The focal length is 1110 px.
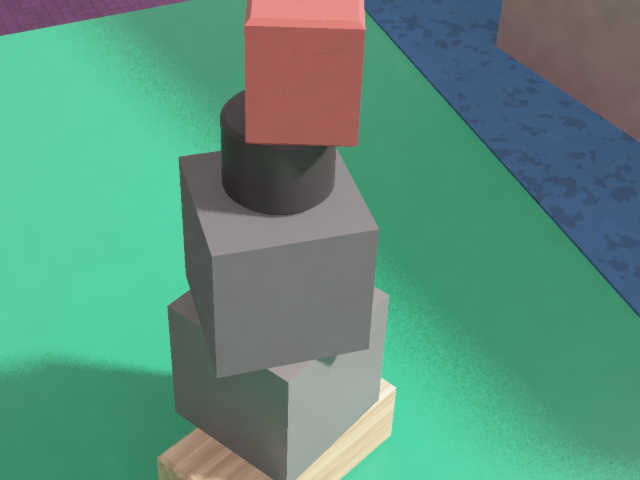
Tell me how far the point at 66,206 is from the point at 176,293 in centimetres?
7.4

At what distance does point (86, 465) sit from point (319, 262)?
0.13 metres

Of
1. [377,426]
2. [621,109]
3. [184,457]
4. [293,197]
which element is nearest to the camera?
[293,197]

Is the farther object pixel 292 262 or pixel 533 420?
pixel 533 420

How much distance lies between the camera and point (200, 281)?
30.0 cm

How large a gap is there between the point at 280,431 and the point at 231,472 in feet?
0.09

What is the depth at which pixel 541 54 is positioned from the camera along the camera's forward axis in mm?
557

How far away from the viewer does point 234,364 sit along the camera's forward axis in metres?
0.30

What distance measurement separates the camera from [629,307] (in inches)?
17.06

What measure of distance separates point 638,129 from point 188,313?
0.28m

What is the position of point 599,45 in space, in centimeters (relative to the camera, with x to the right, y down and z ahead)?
(13.1, -9.1, 52.0)

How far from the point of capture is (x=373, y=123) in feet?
1.73

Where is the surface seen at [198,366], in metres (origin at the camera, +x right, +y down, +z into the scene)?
(-0.036, 0.037, 0.326)

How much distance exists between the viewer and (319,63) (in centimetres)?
25.4

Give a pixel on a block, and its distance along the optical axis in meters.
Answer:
(303, 71), 0.255 meters

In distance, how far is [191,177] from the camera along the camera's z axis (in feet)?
0.97

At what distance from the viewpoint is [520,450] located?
0.38 m

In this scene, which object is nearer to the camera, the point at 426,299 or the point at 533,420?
the point at 533,420
